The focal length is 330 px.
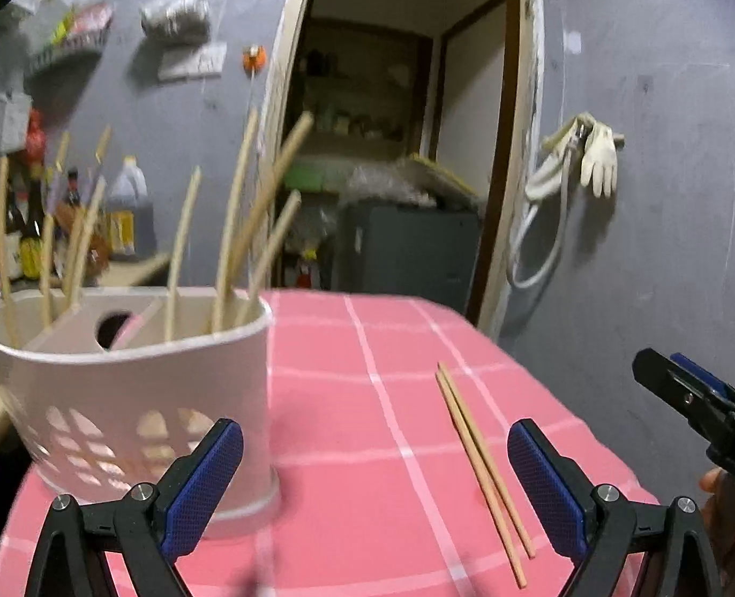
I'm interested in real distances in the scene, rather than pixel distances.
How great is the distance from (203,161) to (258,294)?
0.709m

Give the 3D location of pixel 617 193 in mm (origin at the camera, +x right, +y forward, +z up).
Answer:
(636, 633, 289)

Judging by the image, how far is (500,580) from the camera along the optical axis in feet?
0.405

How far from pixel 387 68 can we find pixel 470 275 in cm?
150.8

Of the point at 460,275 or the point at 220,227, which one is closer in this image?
the point at 220,227

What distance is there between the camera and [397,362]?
0.350 metres

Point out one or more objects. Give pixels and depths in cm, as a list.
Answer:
- pink checked tablecloth (370,397): 28.8 cm
- white perforated utensil holder (128,397): 9.7 cm

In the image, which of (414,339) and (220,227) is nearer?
(414,339)

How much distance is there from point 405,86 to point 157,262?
1.919m

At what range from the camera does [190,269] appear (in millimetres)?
748

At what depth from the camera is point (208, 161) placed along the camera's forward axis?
0.675m

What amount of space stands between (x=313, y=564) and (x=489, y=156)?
1.473 metres

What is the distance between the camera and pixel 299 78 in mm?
1696

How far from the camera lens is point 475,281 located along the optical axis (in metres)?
1.076

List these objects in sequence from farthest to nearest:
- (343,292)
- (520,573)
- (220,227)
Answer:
(343,292) → (220,227) → (520,573)

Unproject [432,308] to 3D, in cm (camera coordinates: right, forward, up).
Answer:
(10.2, 51.7, -1.5)

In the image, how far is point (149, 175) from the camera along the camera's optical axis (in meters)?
0.640

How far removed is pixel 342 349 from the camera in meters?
0.355
